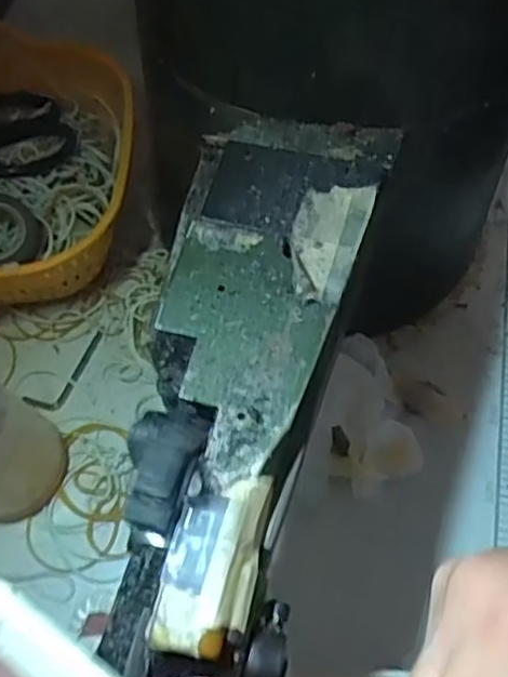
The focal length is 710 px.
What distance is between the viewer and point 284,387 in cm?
25.6

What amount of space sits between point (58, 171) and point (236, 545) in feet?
1.077

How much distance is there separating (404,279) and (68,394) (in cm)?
25.1

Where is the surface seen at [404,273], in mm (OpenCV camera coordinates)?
(112, -48, 519)

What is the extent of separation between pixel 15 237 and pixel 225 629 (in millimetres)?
318

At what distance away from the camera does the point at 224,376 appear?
259mm

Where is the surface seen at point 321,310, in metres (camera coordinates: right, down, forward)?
(0.026, -0.011, 0.270)

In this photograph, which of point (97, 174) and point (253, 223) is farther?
point (97, 174)

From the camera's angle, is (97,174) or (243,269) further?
(97,174)

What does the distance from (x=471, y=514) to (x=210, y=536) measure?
238mm

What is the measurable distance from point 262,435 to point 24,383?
0.860 feet

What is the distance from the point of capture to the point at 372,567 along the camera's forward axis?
0.421 m

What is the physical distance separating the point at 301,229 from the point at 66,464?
232 mm

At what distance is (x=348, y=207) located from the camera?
0.293m

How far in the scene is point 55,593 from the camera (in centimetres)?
40.3

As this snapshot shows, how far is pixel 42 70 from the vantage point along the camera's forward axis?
20.02 inches

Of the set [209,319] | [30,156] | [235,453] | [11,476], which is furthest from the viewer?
[30,156]

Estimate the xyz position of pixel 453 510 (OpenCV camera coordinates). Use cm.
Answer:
(11.9, 10.3, 42.5)

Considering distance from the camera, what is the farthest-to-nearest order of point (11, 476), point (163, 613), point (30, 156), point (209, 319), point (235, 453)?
point (30, 156), point (11, 476), point (209, 319), point (235, 453), point (163, 613)

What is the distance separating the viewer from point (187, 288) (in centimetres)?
27.6

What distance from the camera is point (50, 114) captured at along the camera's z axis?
50.4cm

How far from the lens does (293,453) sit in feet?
0.832
